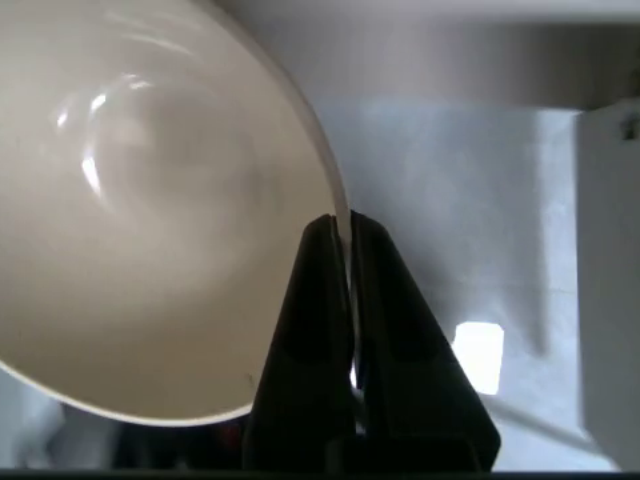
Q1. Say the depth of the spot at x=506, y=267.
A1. I'd estimate 66.8 cm.

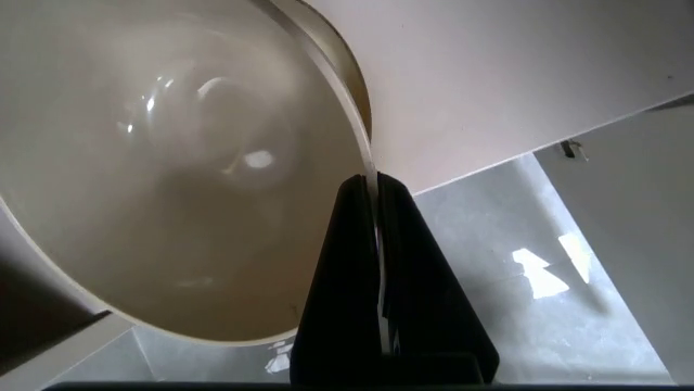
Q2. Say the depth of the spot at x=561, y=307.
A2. I'd estimate 60.5 cm.

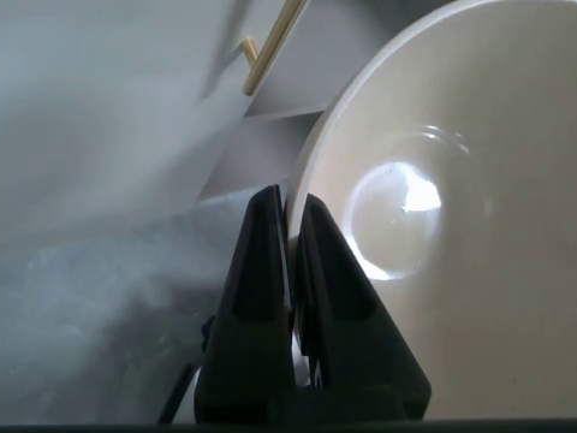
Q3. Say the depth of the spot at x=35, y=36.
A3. I'd estimate 20.8 cm.

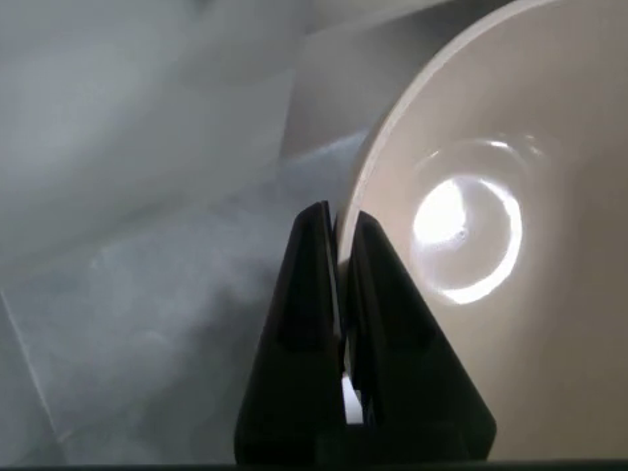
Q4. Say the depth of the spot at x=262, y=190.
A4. I'd estimate 68.9 cm.

